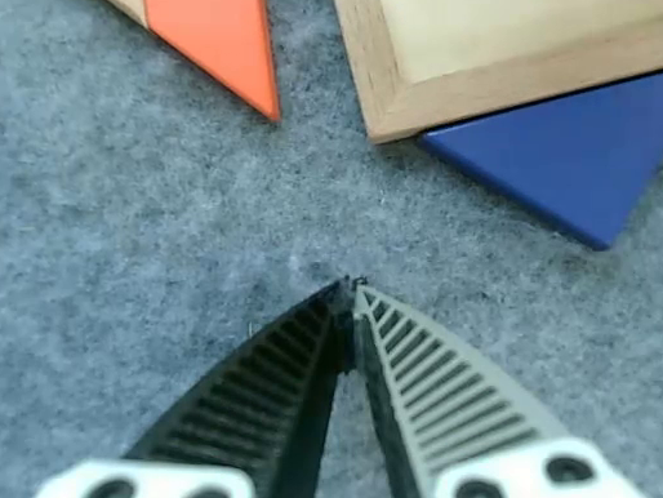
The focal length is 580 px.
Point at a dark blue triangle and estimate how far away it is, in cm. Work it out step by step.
Location: (575, 158)
Endpoints: (565, 97), (603, 248)
Apparent size = sqrt((603 - 565)**2 + (248 - 97)**2) = 156 px
Physical size ~ 3.3 cm
Depth = focal length * physical size / apparent size = 580 * 3.3 / 156 = 12.3 cm
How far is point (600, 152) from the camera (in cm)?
12.3
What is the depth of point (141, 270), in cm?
13.4
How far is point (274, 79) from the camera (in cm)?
12.9
